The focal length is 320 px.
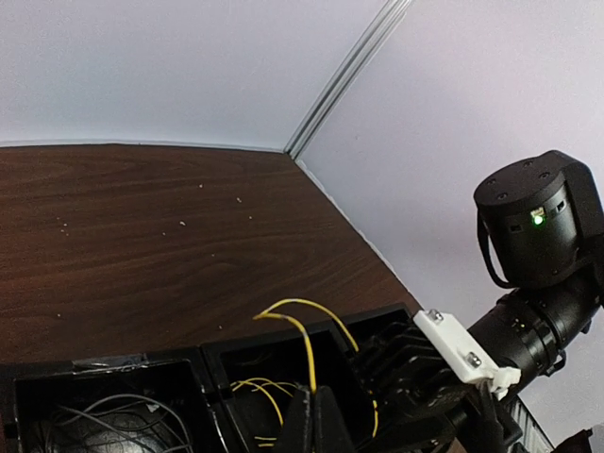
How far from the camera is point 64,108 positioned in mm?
302

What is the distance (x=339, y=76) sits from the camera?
0.603 m

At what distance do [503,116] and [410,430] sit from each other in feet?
1.680

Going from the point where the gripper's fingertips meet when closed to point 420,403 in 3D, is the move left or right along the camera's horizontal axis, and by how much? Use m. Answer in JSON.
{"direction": "right", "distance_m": 0.035}

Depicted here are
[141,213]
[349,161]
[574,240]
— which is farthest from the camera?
[349,161]

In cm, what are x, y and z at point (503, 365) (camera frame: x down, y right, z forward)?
(7.3, 10.9, 14.6)

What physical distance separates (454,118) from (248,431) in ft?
1.818

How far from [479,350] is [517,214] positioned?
0.071m

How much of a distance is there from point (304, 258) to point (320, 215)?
13.0cm

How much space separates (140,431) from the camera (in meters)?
0.175

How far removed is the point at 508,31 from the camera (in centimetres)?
40.7

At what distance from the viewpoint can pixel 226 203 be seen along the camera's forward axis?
425 millimetres

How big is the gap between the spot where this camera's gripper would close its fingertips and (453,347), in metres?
0.055

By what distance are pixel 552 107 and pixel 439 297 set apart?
0.402 metres

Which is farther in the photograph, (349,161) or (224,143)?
(349,161)

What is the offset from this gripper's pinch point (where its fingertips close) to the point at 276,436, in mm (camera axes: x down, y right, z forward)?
(115, -29, 136)

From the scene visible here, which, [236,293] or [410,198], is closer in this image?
[236,293]

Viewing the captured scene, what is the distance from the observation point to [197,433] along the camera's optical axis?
6.44 inches

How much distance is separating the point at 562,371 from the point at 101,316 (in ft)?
2.295

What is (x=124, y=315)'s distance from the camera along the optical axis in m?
0.233

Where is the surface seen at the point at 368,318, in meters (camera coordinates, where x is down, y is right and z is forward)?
(0.076, 0.054, 0.284)

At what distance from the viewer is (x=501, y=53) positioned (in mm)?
425

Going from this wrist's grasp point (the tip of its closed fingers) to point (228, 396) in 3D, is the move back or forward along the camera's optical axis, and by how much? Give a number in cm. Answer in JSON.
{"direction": "forward", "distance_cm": 7.1}

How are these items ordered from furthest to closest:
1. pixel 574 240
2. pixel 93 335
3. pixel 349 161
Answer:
1. pixel 349 161
2. pixel 93 335
3. pixel 574 240

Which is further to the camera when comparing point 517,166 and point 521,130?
point 521,130

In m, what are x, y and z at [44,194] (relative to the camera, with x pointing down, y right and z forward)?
(-0.043, -0.280, 0.253)

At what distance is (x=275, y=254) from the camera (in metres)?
0.408
